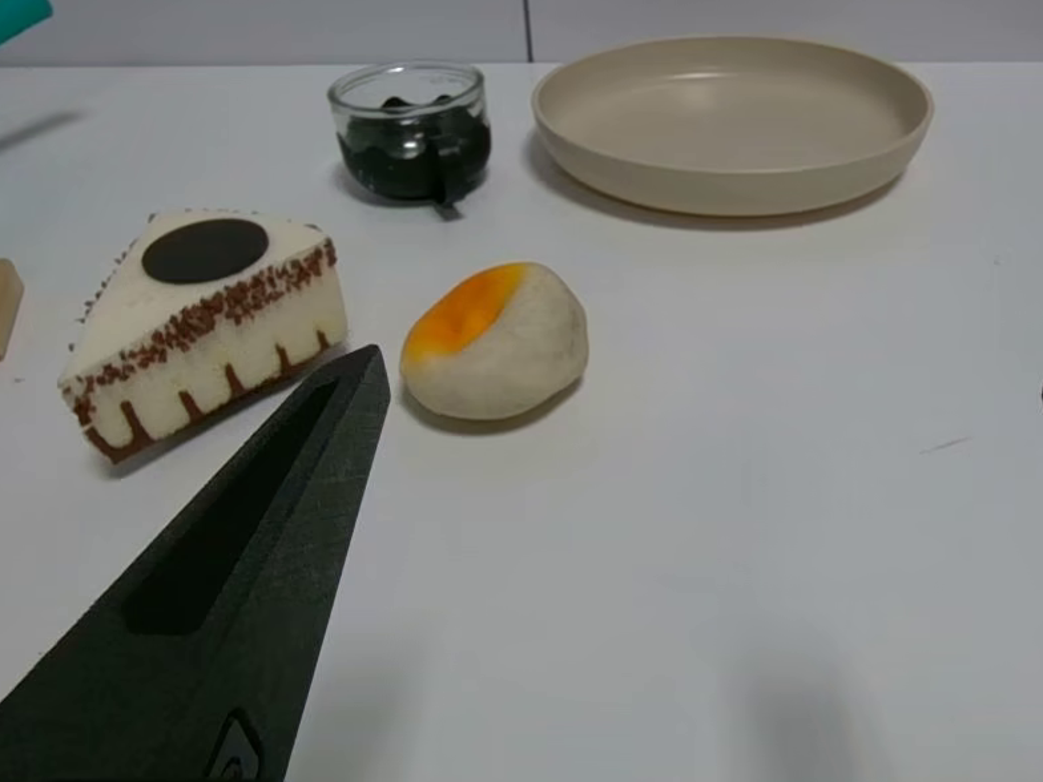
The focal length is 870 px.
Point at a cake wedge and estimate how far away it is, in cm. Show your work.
Pixel: (202, 311)
Opposite edges: (59, 380), (331, 241)
Size in the image = sqrt((331 - 59)**2 + (380 - 241)**2) = 305 px
Actual size ~ 9.4 cm
Depth = focal length * actual size / size in the image = 870 * 9.4 / 305 = 26.8 cm
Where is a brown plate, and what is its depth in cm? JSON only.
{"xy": [732, 121], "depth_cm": 51.4}
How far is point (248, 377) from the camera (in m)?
0.297
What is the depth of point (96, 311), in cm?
26.8
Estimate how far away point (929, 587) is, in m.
0.246
